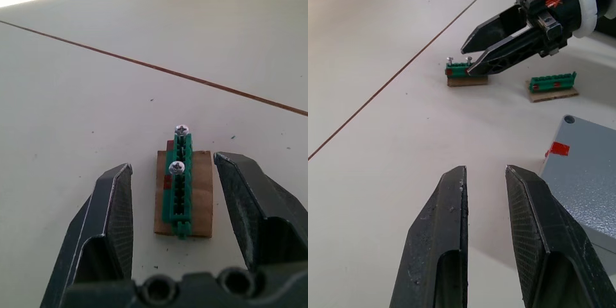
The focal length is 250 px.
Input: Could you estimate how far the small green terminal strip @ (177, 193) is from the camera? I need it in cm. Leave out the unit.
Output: 10.0
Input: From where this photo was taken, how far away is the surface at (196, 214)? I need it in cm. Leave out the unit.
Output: 10.1
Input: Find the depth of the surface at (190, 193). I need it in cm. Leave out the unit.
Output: 10.1
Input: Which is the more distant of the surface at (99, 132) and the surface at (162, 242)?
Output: surface at (99, 132)
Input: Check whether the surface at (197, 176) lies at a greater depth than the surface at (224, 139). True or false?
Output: false
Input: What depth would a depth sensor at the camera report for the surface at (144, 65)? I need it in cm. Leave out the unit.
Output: 17.9
